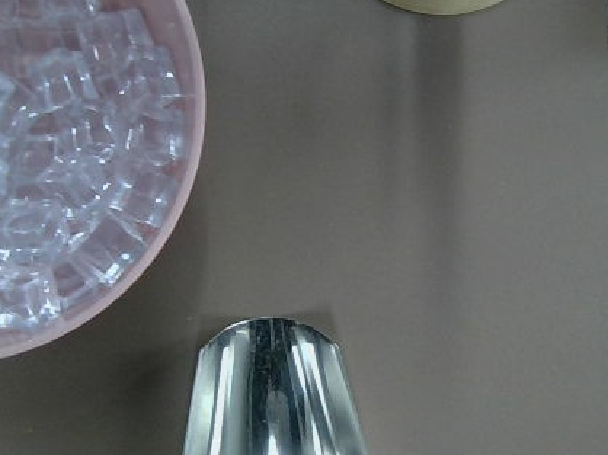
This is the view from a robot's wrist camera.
Camera-to-spot at pixel x=351, y=291 range, in mm? Format: JSON -> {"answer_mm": 360}
Identify the one closer to the camera: the spot at pixel x=15, y=95 or the spot at pixel x=397, y=399. Format: JSON -> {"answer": "spot at pixel x=15, y=95"}
What's the distance to the spot at pixel x=297, y=85 from the camera position, in mm? Format: JSON -> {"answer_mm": 361}
Under 500 millimeters from the camera, the spot at pixel x=300, y=35? Format: JSON -> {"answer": true}
